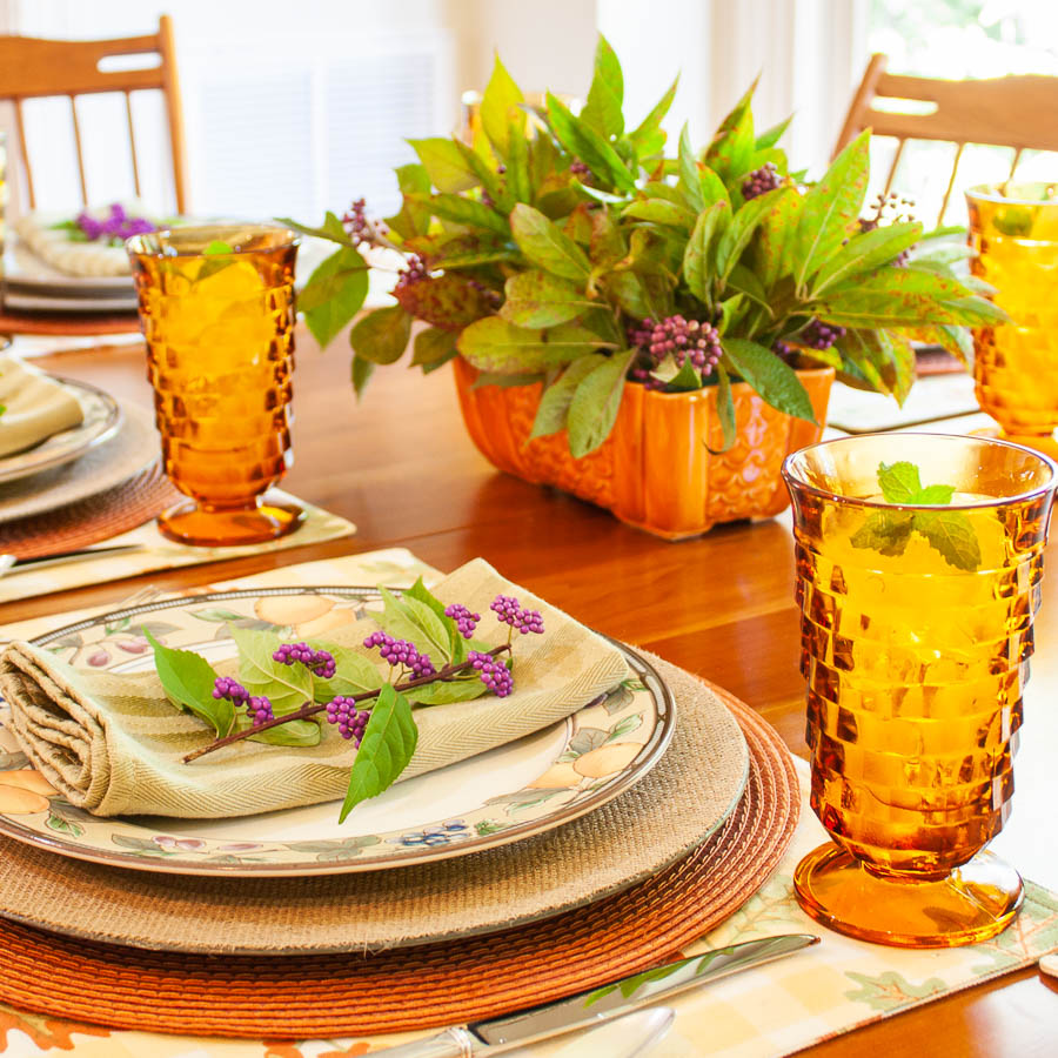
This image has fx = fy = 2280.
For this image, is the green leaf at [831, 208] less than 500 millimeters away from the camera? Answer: no
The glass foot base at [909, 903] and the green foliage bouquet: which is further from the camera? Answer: the green foliage bouquet
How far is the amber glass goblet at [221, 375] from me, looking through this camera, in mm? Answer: ~1073 millimeters
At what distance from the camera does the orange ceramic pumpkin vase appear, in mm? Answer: ~1065 millimeters
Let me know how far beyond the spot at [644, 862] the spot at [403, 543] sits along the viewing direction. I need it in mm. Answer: ~339 millimeters
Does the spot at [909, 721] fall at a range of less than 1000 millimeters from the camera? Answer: yes
